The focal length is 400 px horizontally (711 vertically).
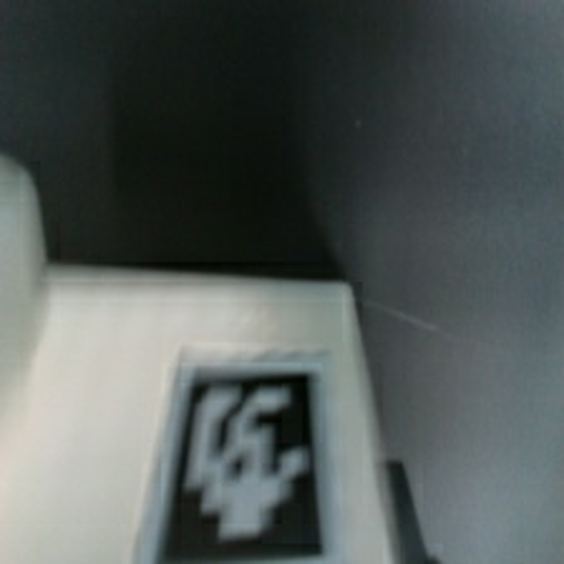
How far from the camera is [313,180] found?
85 millimetres

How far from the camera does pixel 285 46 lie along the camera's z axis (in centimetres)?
7.7
